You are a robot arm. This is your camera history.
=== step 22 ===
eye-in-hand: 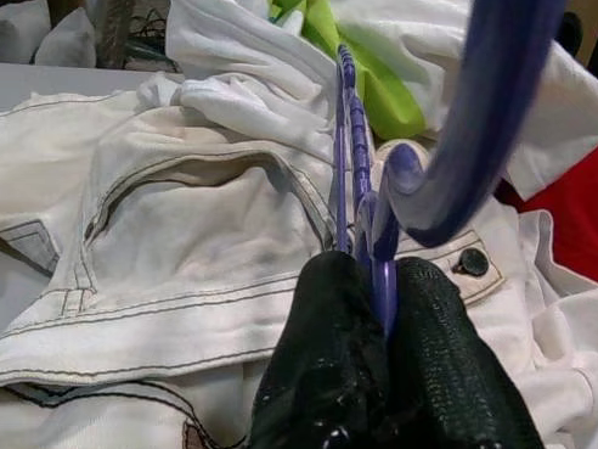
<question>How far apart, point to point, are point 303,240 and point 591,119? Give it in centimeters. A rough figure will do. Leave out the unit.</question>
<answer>21</answer>
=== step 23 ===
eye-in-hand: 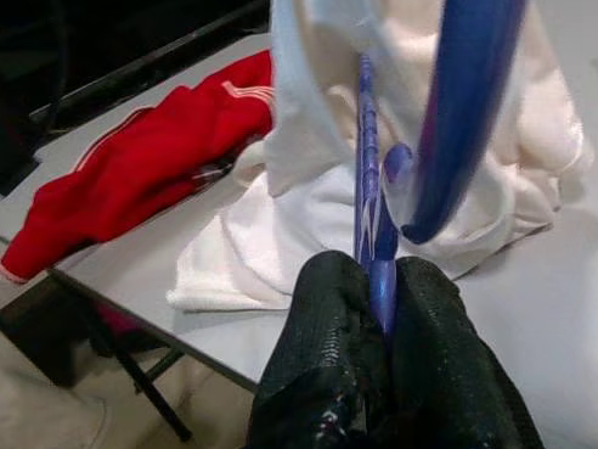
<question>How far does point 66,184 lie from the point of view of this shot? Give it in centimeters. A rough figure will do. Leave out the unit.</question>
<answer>48</answer>
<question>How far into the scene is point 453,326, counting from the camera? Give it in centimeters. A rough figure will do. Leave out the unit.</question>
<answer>7</answer>
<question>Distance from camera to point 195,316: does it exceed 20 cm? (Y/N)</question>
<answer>Y</answer>
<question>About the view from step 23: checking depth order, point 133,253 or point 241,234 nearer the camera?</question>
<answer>point 241,234</answer>
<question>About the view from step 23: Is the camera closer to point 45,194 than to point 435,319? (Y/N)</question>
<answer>N</answer>
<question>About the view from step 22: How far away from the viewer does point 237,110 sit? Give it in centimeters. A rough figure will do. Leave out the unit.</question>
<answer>26</answer>
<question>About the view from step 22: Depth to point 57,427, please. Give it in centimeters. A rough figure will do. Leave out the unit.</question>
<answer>16</answer>
